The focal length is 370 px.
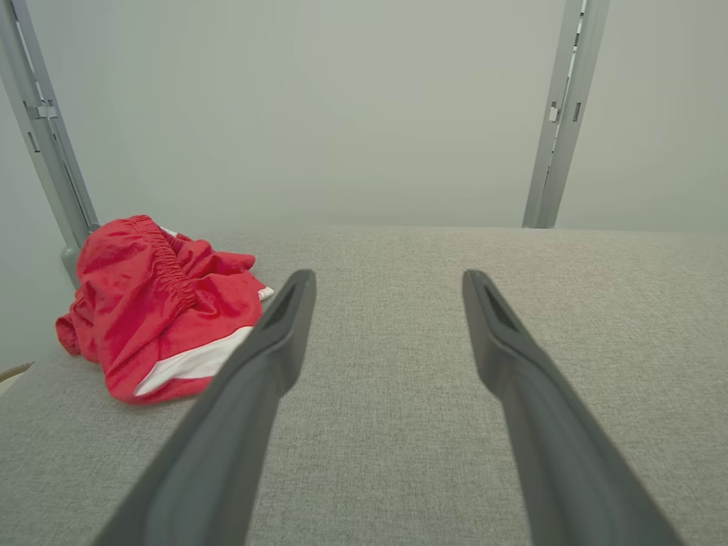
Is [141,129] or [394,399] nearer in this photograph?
[394,399]

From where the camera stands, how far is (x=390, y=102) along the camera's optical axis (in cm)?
69.6

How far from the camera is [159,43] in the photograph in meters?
0.662

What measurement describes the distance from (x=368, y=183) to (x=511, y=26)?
382mm

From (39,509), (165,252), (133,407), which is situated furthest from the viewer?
(165,252)

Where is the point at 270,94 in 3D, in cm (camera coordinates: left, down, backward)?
(18.0, -34.5, -69.9)

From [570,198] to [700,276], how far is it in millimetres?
447

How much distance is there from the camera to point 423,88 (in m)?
0.679

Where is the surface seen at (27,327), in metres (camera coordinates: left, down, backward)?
(0.588, 0.095, -0.638)

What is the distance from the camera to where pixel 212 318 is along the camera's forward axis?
0.999 ft

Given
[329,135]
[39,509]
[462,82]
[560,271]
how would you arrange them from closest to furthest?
[39,509], [560,271], [462,82], [329,135]

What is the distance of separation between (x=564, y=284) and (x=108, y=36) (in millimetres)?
865

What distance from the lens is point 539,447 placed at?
62mm

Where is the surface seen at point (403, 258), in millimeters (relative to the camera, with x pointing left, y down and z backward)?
(-45, -17, -414)

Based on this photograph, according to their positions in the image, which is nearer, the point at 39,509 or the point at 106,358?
the point at 39,509

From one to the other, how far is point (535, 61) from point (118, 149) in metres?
0.850

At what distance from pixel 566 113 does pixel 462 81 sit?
0.215 meters

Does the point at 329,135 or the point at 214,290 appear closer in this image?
the point at 214,290

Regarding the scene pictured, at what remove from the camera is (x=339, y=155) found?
29.66 inches

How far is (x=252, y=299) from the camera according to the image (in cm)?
30.7

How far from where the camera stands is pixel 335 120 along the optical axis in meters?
0.718

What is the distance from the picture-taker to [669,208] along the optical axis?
0.770 metres

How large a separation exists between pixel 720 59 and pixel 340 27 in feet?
2.310
